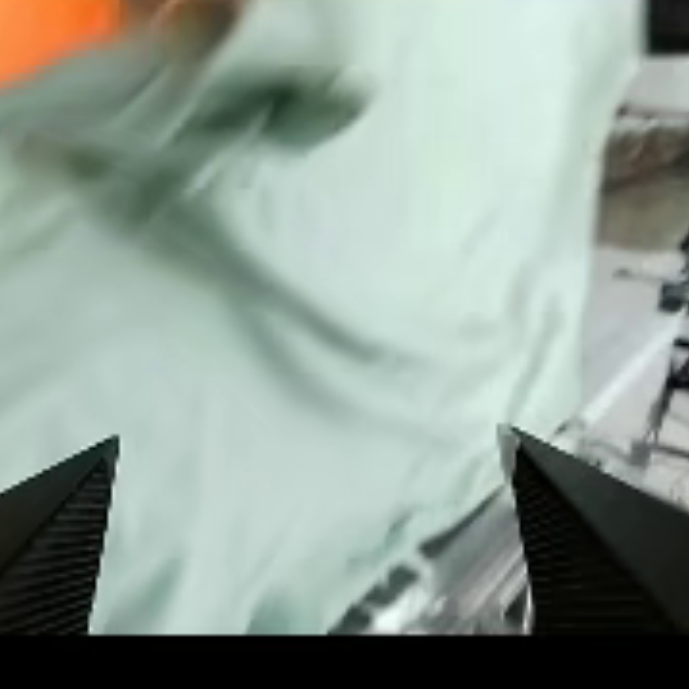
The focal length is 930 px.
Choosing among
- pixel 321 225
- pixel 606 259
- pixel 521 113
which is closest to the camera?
pixel 321 225

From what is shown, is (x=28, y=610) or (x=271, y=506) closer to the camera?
(x=28, y=610)

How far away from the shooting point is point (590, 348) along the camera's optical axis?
3.043ft

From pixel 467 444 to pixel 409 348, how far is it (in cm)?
14.9

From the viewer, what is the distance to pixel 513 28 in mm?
513

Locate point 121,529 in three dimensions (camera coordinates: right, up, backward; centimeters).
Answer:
(-8.1, -6.7, -33.2)

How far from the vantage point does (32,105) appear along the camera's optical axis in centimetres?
24.8

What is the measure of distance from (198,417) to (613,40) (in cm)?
47.0

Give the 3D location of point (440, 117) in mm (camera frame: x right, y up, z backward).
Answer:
(48, 114, -463)

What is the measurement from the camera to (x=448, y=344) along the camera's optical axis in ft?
1.825

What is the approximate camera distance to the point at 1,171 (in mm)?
246

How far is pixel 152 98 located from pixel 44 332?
0.264 feet

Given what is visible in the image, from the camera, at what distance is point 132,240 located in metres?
0.297

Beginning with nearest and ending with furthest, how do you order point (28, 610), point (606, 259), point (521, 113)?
point (28, 610), point (521, 113), point (606, 259)

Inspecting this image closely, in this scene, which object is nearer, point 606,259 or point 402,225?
point 402,225

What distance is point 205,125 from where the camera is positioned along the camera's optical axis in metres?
0.311

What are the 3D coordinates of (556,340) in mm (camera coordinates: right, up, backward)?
(169, 3, -748)

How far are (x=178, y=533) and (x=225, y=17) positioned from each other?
0.641 feet

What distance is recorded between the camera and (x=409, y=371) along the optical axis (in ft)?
1.701

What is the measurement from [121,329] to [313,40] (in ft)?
0.447

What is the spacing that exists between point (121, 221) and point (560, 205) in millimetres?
440

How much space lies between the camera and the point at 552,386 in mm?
772
